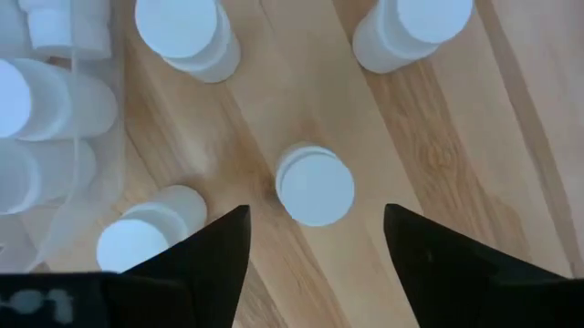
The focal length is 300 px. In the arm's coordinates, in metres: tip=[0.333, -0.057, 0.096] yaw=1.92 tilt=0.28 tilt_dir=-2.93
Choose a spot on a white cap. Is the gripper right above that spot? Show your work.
White cap: pixel (314, 185)
Spot straight below the gripper: (312, 201)
Error right in the image ≈ 0.000 m
Error up in the image ≈ 0.009 m
Image right, in the arm's axes = (cos(yaw), sin(yaw)) = (cos(1.92), sin(1.92)) = (-0.342, 0.940)
Image up, in the arm's axes = (-sin(yaw), cos(yaw)) = (-0.940, -0.342)
Move = error right × image right + error up × image up = 0.000 × (-0.342, 0.940) + 0.009 × (-0.940, -0.342) = (-0.008, -0.003) m
Target = tip + move = (0.333, -0.057) + (-0.008, -0.003) = (0.325, -0.060) m
Distance to move = √((-0.008)² + (-0.003)²) = 0.009 m
Lined up (within 0.02 m)? 0.009 < 0.02, so yes
